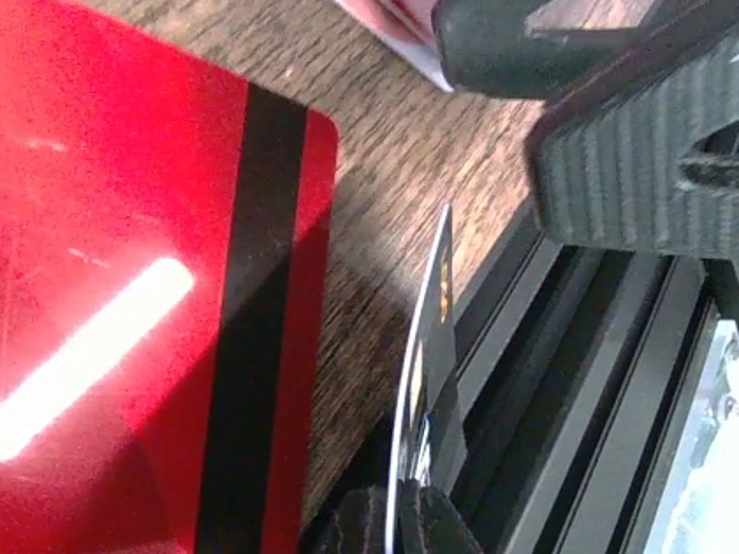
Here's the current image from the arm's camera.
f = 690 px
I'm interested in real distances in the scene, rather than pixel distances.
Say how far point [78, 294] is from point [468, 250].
7.6 centimeters or so.
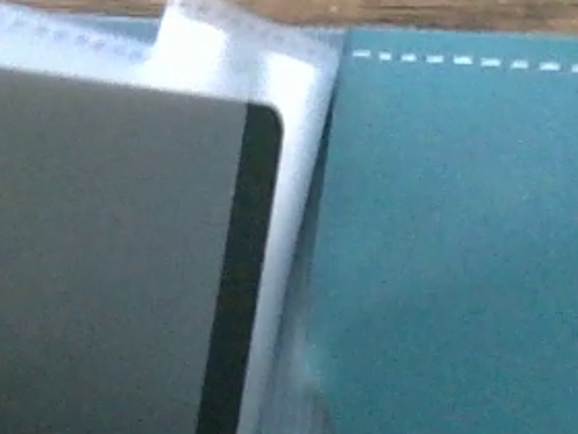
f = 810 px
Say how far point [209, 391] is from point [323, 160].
3.1 centimeters or so.
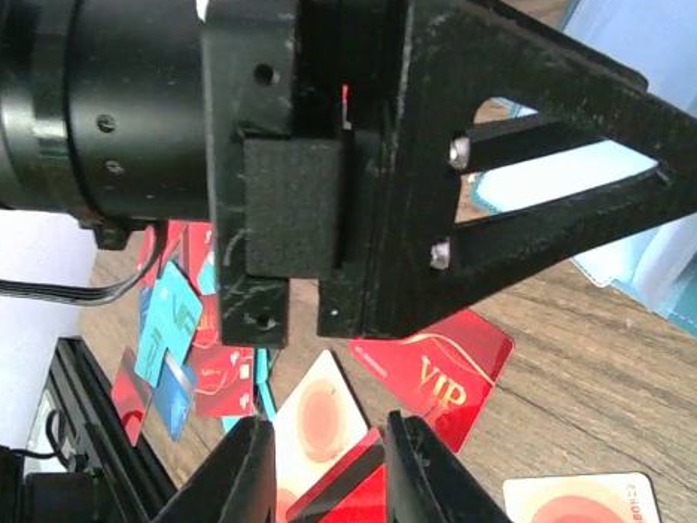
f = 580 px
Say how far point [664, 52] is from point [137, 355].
46.5 centimeters or so.
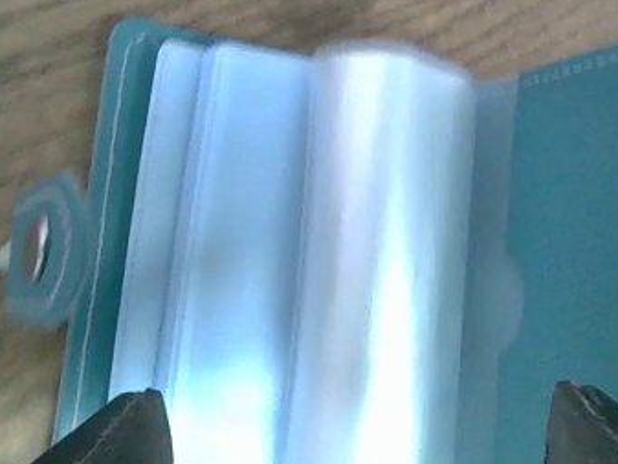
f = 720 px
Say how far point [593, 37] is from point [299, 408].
12.8 centimeters or so.
